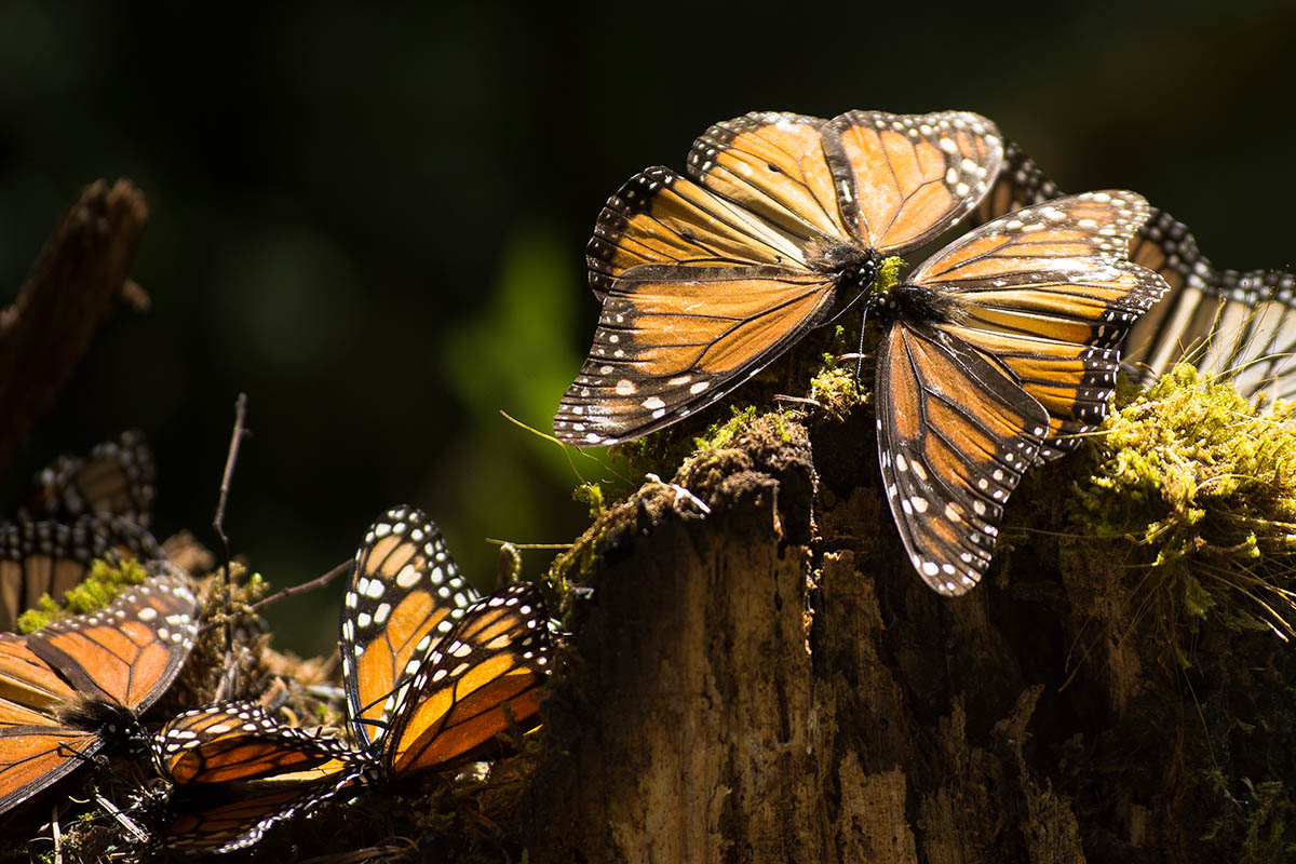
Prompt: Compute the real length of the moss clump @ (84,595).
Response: About 0.026 meters

